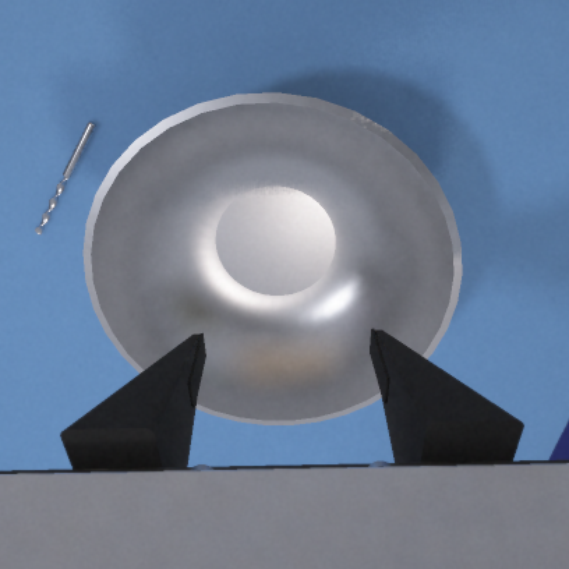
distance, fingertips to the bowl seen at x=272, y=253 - 83 mm.
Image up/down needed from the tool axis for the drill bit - Up.
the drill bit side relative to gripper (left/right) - Left.
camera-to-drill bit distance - 202 mm.
